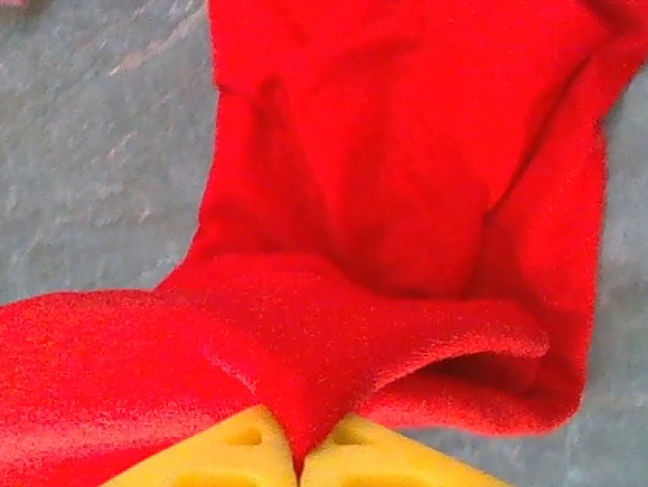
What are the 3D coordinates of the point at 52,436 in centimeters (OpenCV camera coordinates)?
(-7.0, 4.9, 15.5)

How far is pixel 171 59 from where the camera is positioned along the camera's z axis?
1.202ft

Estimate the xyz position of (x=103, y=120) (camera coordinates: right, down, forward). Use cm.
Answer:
(-15.0, -8.3, 40.2)

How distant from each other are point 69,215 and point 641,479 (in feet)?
1.210

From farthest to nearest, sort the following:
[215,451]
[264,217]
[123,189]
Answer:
[123,189] → [264,217] → [215,451]

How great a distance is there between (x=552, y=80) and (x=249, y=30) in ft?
0.490

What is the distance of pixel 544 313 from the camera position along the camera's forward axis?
0.241 meters

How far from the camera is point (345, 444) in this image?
0.081 metres

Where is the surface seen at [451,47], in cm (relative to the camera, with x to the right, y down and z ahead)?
(5.5, -8.4, 25.9)

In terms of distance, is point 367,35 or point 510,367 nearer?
point 510,367

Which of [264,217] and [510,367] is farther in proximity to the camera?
[264,217]

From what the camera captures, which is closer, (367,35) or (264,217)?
(367,35)

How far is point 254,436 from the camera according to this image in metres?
0.082

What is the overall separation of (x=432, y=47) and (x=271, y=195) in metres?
0.105

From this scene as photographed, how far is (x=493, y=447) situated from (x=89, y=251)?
0.938 ft

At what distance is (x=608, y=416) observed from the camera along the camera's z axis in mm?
240

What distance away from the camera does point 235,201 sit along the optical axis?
0.310 metres

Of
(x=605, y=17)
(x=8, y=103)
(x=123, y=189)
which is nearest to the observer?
(x=605, y=17)

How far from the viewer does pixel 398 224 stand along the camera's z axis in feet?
0.897

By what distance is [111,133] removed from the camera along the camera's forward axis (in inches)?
15.67

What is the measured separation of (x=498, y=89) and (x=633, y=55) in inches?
1.97

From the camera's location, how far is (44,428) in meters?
0.155
